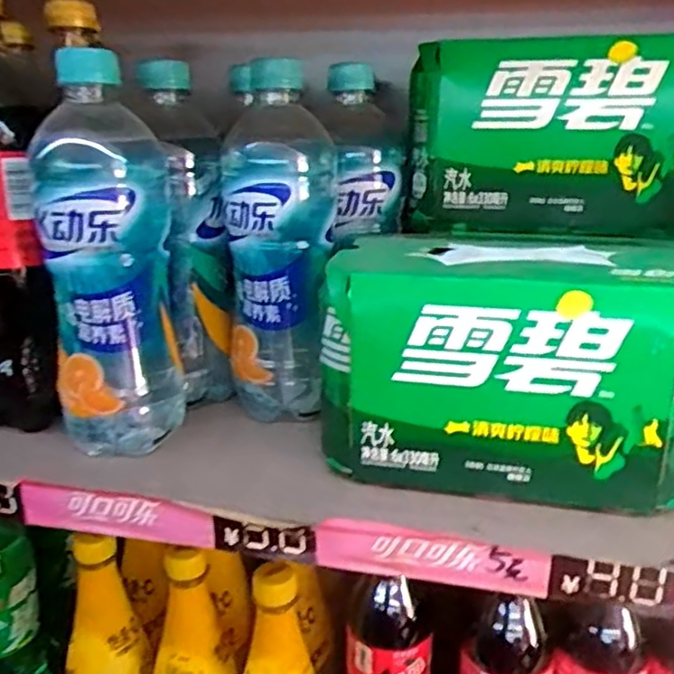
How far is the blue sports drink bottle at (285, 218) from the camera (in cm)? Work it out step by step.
Edges: (278, 58), (278, 419)
Real span: about 23.1 cm
Span in the image = 419 - 58 = 361 px
Focal length: about 680 px
Distance from the camera = focal length * real span / span in the image = 680 * 23.1 / 361 = 43.5 cm
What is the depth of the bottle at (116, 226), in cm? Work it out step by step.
Edges: (87, 48), (130, 455)
Real span: about 23.6 cm
Span in the image = sqrt((130 - 87)^2 + (455 - 48)^2) = 409 px
Distance from the camera = focal length * real span / span in the image = 680 * 23.6 / 409 = 39.2 cm
